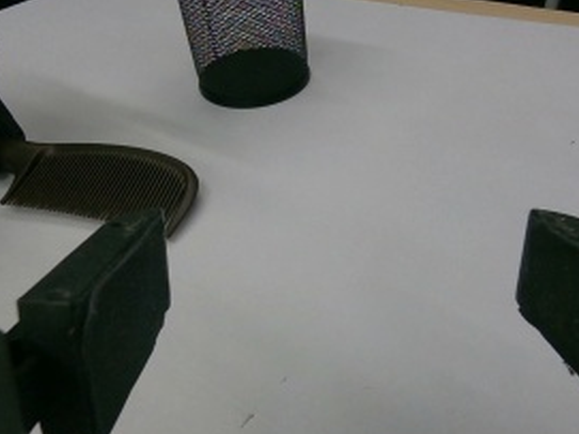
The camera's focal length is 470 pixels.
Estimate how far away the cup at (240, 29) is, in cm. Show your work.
Actual size: about 7.6 cm
Edge pixels: (187, 35), (304, 24)
Size in the image = sqrt((304 - 187)^2 + (35 - 24)^2) = 118 px
Depth = focal length * actual size / size in the image = 470 * 7.6 / 118 = 30.3 cm
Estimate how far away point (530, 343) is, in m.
0.176
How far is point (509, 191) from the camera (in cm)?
23.7
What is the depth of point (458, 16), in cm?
40.5
